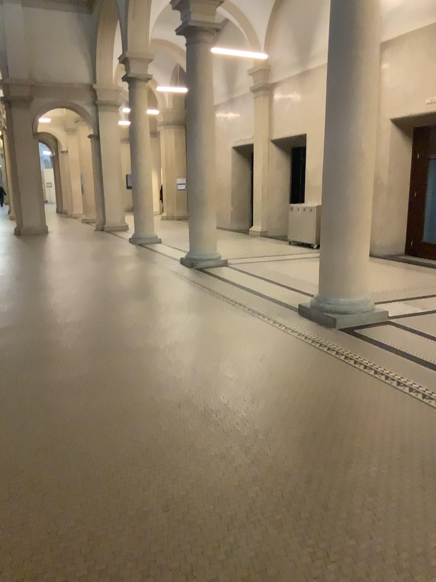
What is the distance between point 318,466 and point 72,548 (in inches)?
51.7

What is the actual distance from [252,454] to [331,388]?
1098mm

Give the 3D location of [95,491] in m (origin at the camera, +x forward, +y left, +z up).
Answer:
(2.44, 0.62, -1.05)

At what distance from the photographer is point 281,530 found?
217cm

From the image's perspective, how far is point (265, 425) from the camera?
10.2 feet

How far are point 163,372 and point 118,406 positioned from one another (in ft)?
2.24

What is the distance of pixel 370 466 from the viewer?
264 cm

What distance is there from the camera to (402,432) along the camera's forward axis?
2988mm

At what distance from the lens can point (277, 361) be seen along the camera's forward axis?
4199 millimetres

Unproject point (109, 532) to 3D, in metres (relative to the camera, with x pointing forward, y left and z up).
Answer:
(2.16, 0.48, -1.11)

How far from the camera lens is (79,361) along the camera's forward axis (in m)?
4.22

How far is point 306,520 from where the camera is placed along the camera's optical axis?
222 cm

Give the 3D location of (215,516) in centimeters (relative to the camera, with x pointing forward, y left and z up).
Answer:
(226, 1, -108)

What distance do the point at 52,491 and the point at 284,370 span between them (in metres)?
2.11

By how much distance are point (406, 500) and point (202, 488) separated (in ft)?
3.31

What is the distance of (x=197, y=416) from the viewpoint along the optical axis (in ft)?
10.6

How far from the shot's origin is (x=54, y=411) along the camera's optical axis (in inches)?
129
